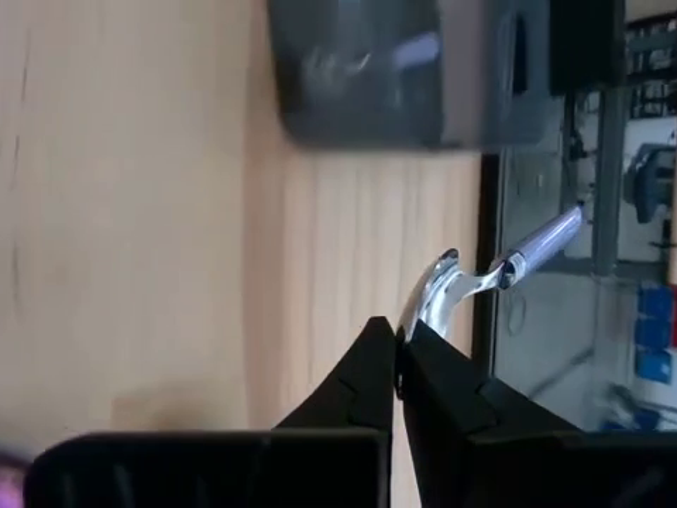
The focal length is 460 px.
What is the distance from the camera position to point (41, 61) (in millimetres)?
169

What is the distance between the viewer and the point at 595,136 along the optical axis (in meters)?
2.533

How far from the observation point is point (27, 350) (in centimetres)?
17.1

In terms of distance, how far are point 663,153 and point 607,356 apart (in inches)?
60.52

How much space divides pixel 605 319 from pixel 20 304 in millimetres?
3794

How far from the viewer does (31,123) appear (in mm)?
168

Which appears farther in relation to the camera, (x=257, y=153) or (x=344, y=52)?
(x=344, y=52)

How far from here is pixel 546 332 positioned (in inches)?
112.94

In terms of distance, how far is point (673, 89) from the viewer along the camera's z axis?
2.485 metres

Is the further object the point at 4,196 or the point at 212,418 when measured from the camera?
the point at 212,418

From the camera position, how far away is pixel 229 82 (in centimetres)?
22.8

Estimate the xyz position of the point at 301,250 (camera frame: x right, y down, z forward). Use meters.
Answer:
(-0.022, -0.002, 0.272)

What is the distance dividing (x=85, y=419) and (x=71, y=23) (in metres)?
0.154

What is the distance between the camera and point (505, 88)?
13.40 inches

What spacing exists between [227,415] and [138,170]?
0.425 ft

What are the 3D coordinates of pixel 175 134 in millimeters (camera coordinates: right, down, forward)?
(-73, -54, 209)

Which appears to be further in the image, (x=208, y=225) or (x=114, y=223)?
(x=208, y=225)
